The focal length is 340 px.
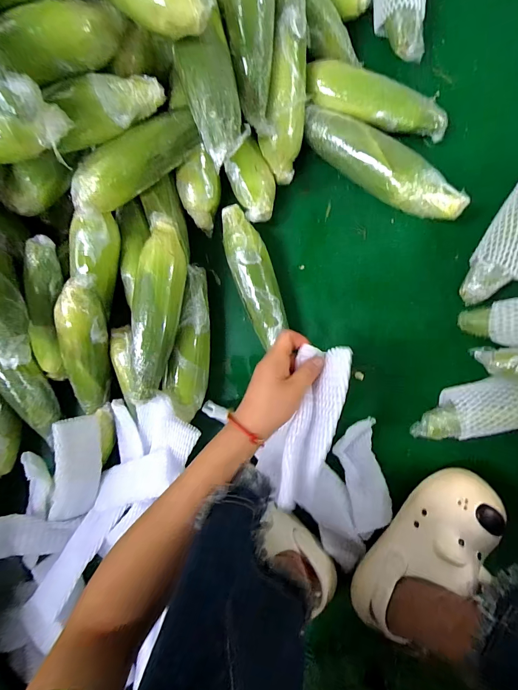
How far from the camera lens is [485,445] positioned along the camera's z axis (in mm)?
498

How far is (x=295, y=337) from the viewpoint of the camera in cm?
38.0

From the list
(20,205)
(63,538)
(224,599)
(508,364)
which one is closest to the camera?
(224,599)

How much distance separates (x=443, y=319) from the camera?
51.3 cm

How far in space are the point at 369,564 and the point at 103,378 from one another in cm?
48.9

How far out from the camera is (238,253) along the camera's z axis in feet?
1.604

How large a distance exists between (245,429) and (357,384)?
25.4 centimetres

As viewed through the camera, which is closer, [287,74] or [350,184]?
[287,74]

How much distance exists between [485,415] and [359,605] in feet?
1.054

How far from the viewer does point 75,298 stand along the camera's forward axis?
451 millimetres

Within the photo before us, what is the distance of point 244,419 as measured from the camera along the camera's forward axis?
1.122ft

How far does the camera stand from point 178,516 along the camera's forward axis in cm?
31.8

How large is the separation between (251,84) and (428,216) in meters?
0.289

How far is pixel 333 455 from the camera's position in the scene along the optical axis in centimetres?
50.4

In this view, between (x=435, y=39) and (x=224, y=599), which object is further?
(x=435, y=39)

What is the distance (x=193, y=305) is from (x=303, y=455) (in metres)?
0.274

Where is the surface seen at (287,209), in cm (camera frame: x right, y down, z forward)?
(4.6, -21.3, 52.9)

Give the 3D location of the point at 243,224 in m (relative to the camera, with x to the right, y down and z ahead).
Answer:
(-0.022, -0.175, 0.491)

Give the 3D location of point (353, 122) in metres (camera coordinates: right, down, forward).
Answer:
(0.130, -0.306, 0.460)

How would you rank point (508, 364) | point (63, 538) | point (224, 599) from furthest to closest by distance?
point (63, 538), point (508, 364), point (224, 599)

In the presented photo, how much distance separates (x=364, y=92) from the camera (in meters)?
0.472

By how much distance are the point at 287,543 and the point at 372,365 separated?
0.288 metres

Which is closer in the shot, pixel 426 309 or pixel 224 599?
pixel 224 599
